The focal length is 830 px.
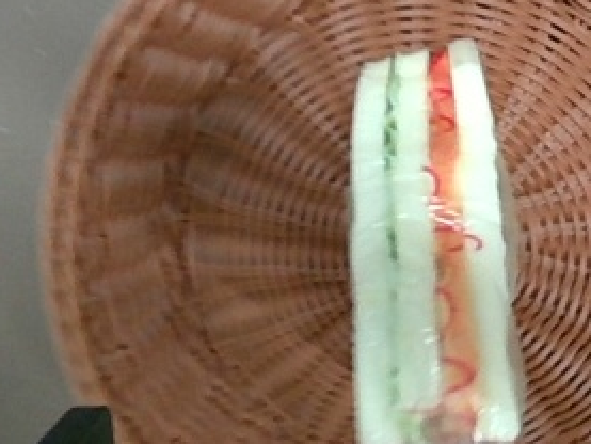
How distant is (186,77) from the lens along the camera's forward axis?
33.2cm

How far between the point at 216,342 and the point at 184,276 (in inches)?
1.23

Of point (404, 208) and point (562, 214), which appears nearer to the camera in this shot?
point (404, 208)

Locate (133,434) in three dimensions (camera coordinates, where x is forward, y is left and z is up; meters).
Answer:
(0.341, 0.061, -0.082)

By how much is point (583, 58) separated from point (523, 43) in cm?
2.5

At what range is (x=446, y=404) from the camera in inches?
9.21

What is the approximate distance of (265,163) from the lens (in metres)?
0.347

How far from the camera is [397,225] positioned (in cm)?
25.6

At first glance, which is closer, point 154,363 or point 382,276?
point 382,276

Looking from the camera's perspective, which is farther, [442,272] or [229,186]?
[229,186]

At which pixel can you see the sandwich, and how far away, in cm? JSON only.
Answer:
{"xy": [432, 274], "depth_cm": 24.7}

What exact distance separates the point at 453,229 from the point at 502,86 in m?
0.095

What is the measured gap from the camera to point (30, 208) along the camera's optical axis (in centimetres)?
38.5

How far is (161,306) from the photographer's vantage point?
35.8 cm

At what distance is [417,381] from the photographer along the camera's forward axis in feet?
0.776

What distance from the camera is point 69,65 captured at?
1.206 ft

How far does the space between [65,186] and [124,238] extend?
34 millimetres

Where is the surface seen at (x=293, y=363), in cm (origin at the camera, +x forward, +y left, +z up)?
(36.0, 0.0, -6.0)
